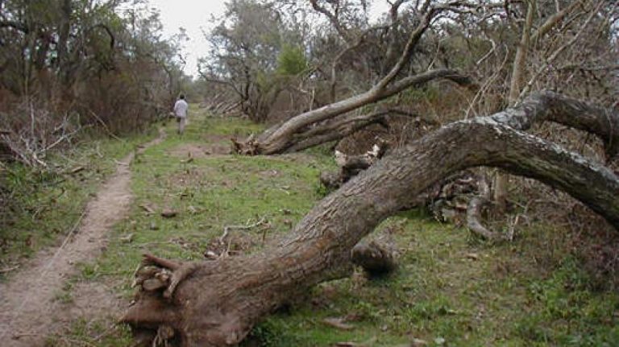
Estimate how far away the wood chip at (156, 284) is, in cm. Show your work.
Endpoints: (141, 287), (168, 280)
Physical size ≈ 19.9 cm
Apparent size = √((168 − 141)² + (287 − 280)²) = 28 px
Focal length ≈ 570 px
Depth = focal length × physical size ÷ apparent size = 570 × 19.9 ÷ 28 = 405.1 cm
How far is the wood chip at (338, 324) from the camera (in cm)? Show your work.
Endpoints: (322, 320), (354, 326)
Physical size ≈ 27.1 cm
Apparent size = √((354 − 322)² + (326 − 320)²) = 33 px
Depth = focal length × physical size ÷ apparent size = 570 × 27.1 ÷ 33 = 468.1 cm
